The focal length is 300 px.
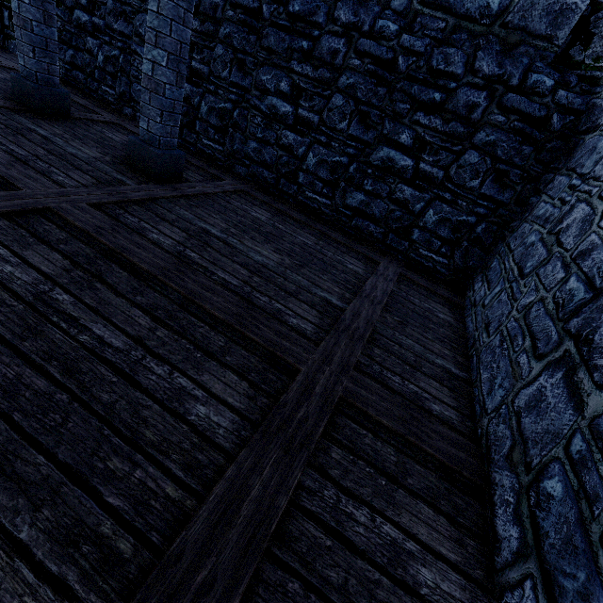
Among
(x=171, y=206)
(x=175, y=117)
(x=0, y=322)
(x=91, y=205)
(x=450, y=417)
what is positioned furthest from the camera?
(x=175, y=117)

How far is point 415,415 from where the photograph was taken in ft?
7.19

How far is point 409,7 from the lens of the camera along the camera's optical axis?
4.34m

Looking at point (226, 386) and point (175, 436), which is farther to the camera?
point (226, 386)

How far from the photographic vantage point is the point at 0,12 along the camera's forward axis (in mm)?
7633

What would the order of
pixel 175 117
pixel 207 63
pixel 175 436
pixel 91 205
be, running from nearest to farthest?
1. pixel 175 436
2. pixel 91 205
3. pixel 175 117
4. pixel 207 63

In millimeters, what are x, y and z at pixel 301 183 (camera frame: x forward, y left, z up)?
(5367, -8, 2105)

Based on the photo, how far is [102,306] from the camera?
79.0 inches

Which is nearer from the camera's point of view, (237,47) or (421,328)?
(421,328)

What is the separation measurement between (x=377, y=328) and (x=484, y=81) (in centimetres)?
384

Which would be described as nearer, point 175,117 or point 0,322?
point 0,322

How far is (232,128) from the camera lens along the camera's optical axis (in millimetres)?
5609

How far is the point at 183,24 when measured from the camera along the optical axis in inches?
138

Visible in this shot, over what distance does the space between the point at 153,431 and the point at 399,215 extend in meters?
4.64

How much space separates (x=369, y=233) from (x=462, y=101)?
217 cm

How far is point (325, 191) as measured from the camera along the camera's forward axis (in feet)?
17.3

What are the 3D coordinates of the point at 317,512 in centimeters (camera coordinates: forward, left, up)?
(145, -7, -101)

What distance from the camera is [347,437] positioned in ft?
6.10

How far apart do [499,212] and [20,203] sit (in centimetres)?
565

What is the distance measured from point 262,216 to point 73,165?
93.5 inches

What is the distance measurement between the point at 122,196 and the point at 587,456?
4.28m

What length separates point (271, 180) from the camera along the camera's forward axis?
559cm

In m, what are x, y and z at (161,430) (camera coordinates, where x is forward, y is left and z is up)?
(1.50, 0.70, -0.64)
